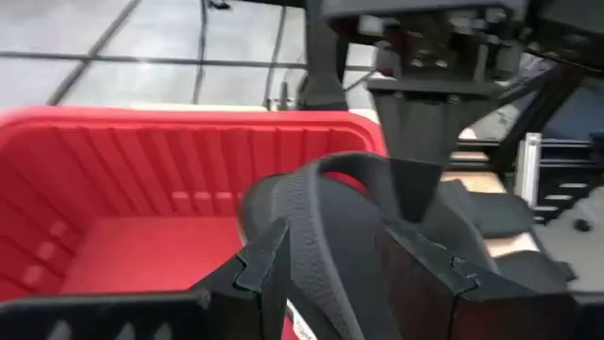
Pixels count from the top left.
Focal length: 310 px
What's the extra depth of pixel (131, 49) beyond pixel (455, 54)?
[1] 3.4 meters
[2] 2.2 meters
2
Please report the distance between the lens and pixel (184, 25).
[1] 5.5 meters
[2] 2.6 meters
2
How far into the scene is pixel (78, 172), counting from the camera?
[1] 0.4 meters
[2] 0.8 meters
[3] 0.2 meters
[4] 1.8 meters
1
In the actual world, pixel (270, 17) is how far from pixel (78, 172)?
[1] 1.0 meters
[2] 2.0 meters
[3] 2.8 meters
[4] 1.4 meters
3
depth from camera for pixel (270, 17)
[1] 1.4 meters
[2] 2.8 meters
[3] 1.0 meters
[4] 2.0 meters
2
Pixel (181, 52) is how far from the camera?
[1] 2.3 meters
[2] 1.5 meters
[3] 1.0 meters
1
Could you work out the distance between pixel (184, 25) and pixel (131, 49)?
[1] 2.2 meters
[2] 0.5 meters
[3] 1.1 meters
[4] 0.3 meters
2
